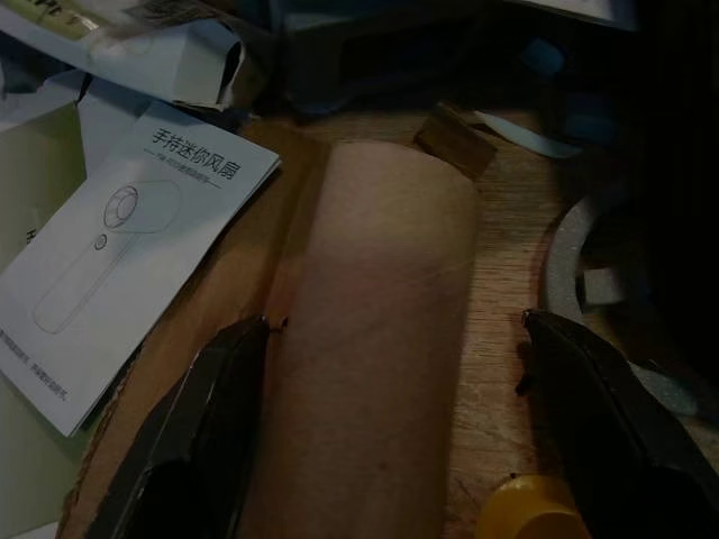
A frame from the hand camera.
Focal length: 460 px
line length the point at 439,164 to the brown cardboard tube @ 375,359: 5.0 cm
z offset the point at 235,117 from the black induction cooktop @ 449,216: not in frame
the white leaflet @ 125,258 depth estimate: 11.8 cm
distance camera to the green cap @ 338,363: no green cap in this image
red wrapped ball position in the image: no red wrapped ball visible
